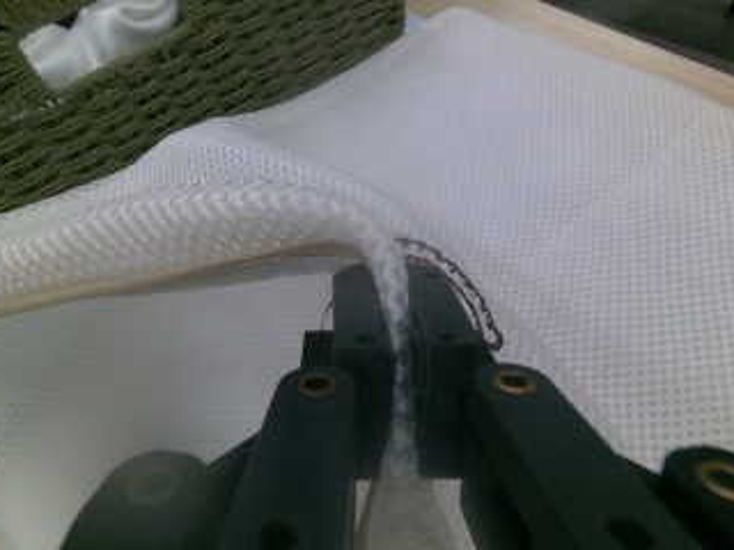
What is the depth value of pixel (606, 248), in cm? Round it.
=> Roughly 23 centimeters.
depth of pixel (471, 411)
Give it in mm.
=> Roughly 71 millimeters.
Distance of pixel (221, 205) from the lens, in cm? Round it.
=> Roughly 11 centimeters.
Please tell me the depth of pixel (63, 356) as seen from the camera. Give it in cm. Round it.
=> Roughly 23 centimeters.
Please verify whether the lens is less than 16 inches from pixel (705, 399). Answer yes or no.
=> Yes.
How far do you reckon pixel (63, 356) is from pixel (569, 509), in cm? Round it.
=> Roughly 25 centimeters.
